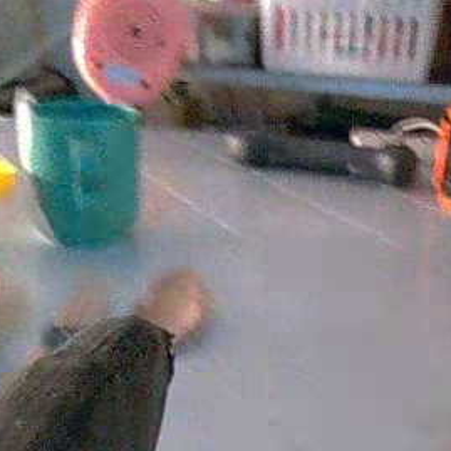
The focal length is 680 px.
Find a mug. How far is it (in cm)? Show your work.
Position in the image: (77, 143)
Endpoints: (24, 168), (136, 168)
Size in pixels = 136 - 24 = 112 px
True size: about 7.3 cm
Distance from the camera = focal length * true size / size in pixels = 680 * 7.3 / 112 = 44.3 cm
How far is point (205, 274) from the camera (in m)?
0.452
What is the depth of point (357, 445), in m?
0.291
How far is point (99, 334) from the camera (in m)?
0.088
